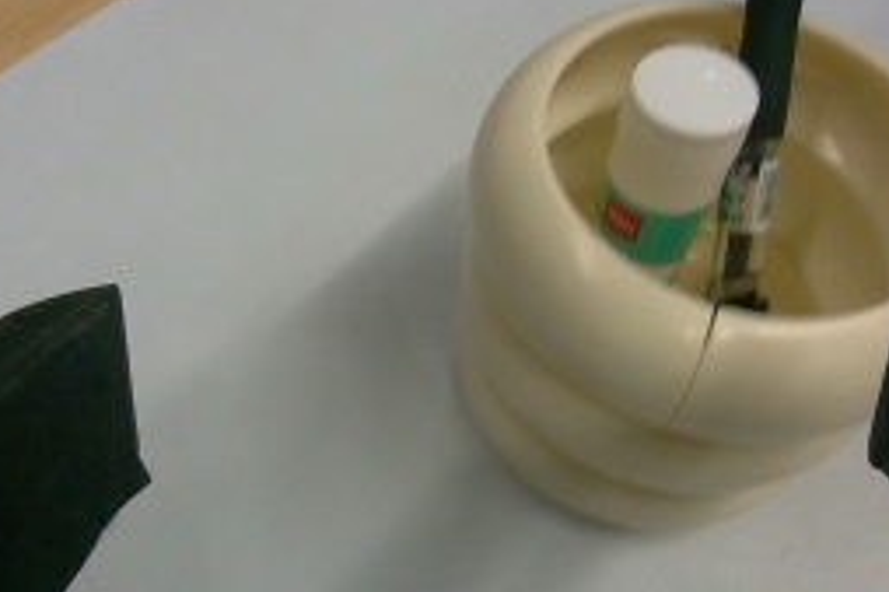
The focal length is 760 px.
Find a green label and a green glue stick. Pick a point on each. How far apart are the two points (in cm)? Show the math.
Green label: at (645, 232), depth ~ 17.3 cm
Green glue stick: at (691, 103), depth ~ 15.0 cm
Difference across the image ~ 2.4 cm
Depth difference = 17.3 - 15.0 = 2.3 cm
Total distance = sqrt(difference across the image**2 + depth difference**2) = sqrt(2.4**2 + 2.3**2) = 3.3 cm
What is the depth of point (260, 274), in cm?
24.6
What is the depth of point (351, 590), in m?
0.197
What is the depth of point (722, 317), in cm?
12.7
